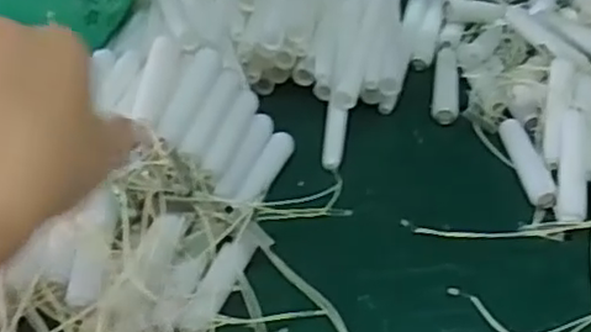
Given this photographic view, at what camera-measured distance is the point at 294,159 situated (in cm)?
56.6

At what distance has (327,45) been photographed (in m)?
0.61

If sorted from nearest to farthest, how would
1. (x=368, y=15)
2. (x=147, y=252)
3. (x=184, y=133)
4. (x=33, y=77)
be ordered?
(x=33, y=77) → (x=147, y=252) → (x=184, y=133) → (x=368, y=15)

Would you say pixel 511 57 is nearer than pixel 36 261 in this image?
No

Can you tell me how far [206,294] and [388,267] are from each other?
0.389 ft

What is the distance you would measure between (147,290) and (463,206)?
8.91 inches

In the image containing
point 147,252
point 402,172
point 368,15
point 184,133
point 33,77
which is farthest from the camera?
point 368,15

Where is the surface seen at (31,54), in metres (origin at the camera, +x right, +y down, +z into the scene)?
(-0.096, -0.040, 0.298)

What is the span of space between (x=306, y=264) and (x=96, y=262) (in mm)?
128

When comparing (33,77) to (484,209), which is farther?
(484,209)

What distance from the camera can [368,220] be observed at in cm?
51.8

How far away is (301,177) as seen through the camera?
559 mm

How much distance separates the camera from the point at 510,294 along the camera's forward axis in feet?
1.52

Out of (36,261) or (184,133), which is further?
(184,133)

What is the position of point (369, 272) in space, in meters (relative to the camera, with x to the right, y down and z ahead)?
(0.049, 0.070, 0.486)

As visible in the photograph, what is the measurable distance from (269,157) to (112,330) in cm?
18.0

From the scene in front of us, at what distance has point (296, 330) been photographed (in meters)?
0.45

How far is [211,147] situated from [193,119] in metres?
0.02

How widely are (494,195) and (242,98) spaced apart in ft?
0.64

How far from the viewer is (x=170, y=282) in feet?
1.50

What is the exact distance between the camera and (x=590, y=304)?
1.481 feet

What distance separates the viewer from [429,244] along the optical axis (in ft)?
1.63

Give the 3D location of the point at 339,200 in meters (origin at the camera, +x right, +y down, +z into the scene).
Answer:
(0.032, 0.025, 0.534)
